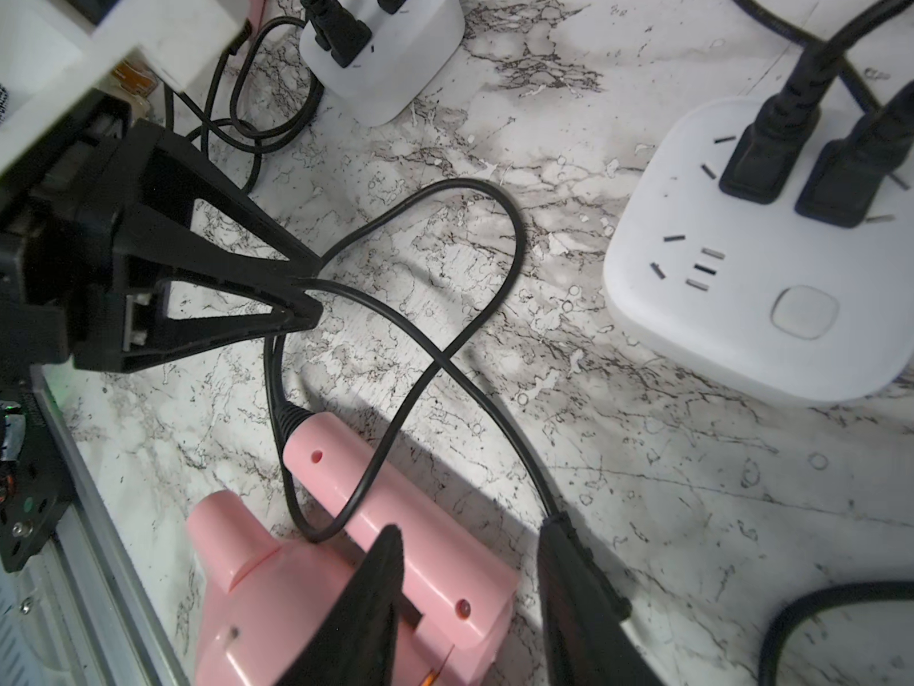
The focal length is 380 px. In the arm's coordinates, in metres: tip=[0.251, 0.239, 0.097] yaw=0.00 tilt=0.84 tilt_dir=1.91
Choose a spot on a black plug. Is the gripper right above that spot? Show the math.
Black plug: at (860, 158)
Where the gripper would land: (539, 514)
Offset right in the picture ≈ 0.112 m
Offset up in the picture ≈ 0.101 m
Picture right, in the arm's axes = (cos(yaw), sin(yaw)) = (cos(0.00), sin(0.00)) = (1.000, 0.000)
Picture up, in the arm's axes = (-sin(yaw), cos(yaw)) = (0.000, 1.000)
Move = offset right * picture right + offset up * picture up = 0.112 * (1.000, 0.000) + 0.101 * (0.000, 1.000) = (0.112, 0.101) m
Goal = tip + move = (0.251, 0.239) + (0.112, 0.101) = (0.363, 0.340) m
Length of the move = sqrt(0.112^2 + 0.101^2) = 0.151 m
Lined up (within 0.02 m)? 0.151 >= 0.02, so no
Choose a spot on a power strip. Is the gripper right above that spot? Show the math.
Power strip: at (791, 306)
Where the gripper would land: (539, 514)
Offset right in the picture ≈ 0.096 m
Offset up in the picture ≈ 0.068 m
Picture right, in the arm's axes = (cos(yaw), sin(yaw)) = (cos(0.00), sin(0.00)) = (1.000, 0.000)
Picture up, in the arm's axes = (-sin(yaw), cos(yaw)) = (0.000, 1.000)
Move = offset right * picture right + offset up * picture up = 0.096 * (1.000, 0.000) + 0.068 * (0.000, 1.000) = (0.096, 0.068) m
Goal = tip + move = (0.251, 0.239) + (0.096, 0.068) = (0.347, 0.307) m
Length of the move = sqrt(0.096^2 + 0.068^2) = 0.118 m
Lined up (within 0.02 m)? 0.118 >= 0.02, so no
